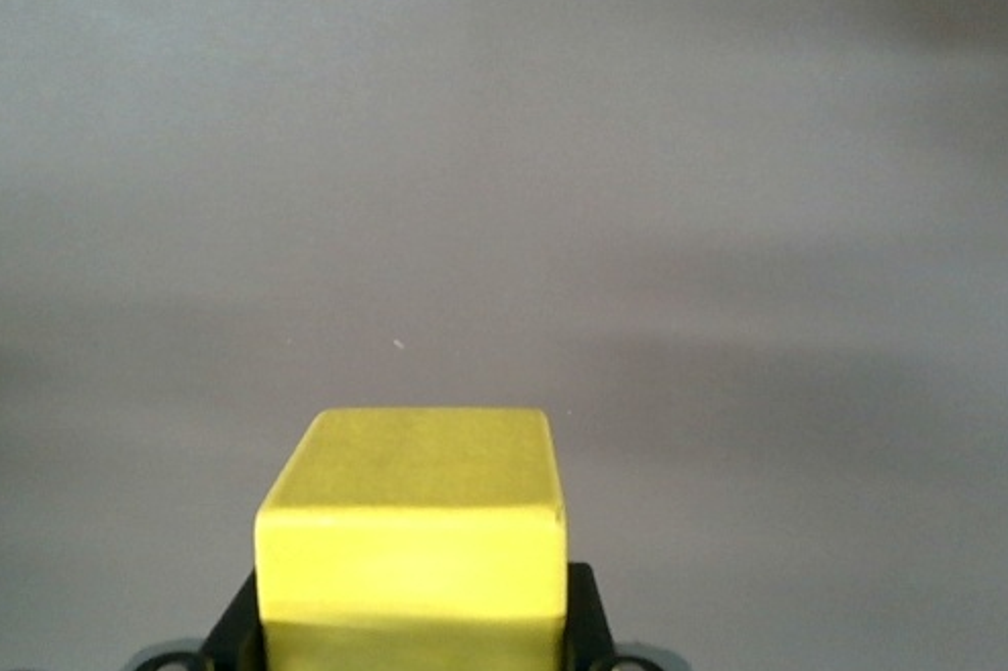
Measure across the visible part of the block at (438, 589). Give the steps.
Real span ≈ 4.9 cm
Edge pixels: (258, 589), (564, 589)
Span in the image = 564 − 258 = 306 px
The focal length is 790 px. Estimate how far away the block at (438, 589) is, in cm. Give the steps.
Distance = focal length × real span / span in the image = 790 × 4.9 / 306 = 12.7 cm
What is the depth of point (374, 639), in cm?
12.6
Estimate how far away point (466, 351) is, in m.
0.43
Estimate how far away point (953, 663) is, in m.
0.47
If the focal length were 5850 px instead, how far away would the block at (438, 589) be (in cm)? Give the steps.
Distance = focal length × real span / span in the image = 5850 × 4.9 / 306 = 93.7 cm
